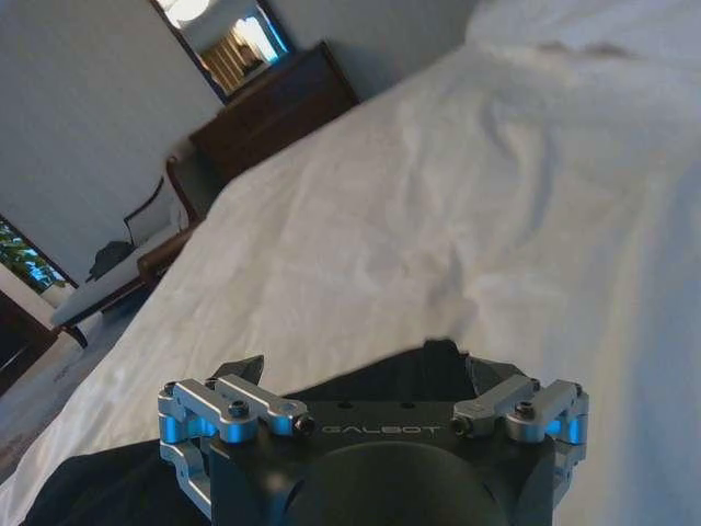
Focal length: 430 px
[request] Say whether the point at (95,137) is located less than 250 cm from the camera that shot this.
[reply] No.
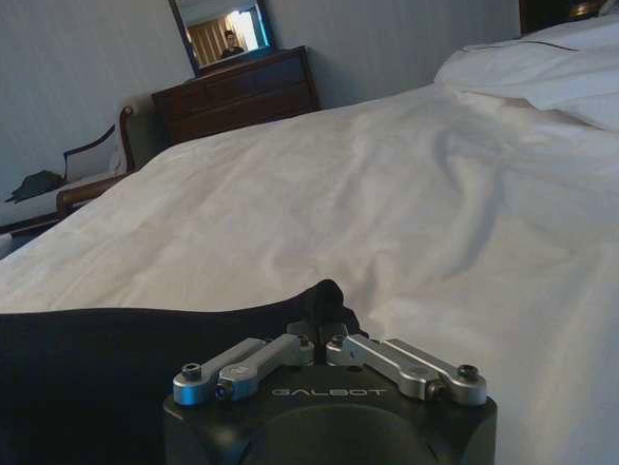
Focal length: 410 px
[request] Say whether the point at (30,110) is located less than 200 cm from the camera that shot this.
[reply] No.
